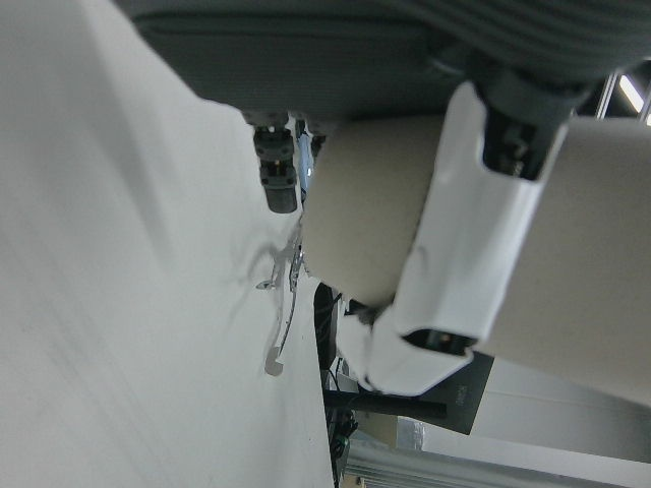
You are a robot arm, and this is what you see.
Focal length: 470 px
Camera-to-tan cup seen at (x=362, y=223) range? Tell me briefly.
About 9.8 centimeters from the camera.
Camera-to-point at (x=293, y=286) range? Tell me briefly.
About 56.8 centimeters from the camera.
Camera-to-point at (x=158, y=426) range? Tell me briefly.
About 33.6 centimeters from the camera.
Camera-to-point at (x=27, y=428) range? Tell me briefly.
About 22.3 centimeters from the camera.
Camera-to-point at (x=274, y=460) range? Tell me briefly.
About 63.3 centimeters from the camera.
